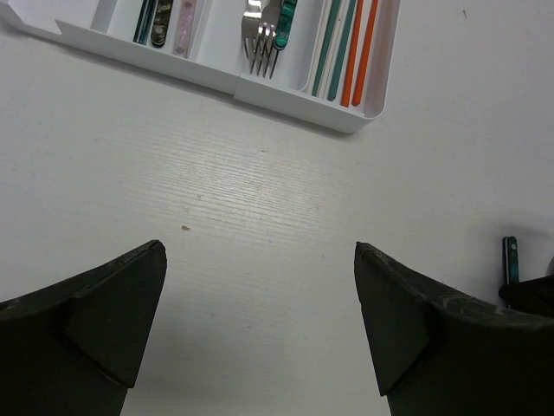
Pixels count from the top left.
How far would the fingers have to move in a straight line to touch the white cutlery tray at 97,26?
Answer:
263 millimetres from the fingertips.
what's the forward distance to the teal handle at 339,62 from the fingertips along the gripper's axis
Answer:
About 258 millimetres along the axis.
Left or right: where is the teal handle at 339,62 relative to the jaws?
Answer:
Looks like right.
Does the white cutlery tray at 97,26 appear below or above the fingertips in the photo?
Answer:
The white cutlery tray at 97,26 appears above the fingertips in the photo.
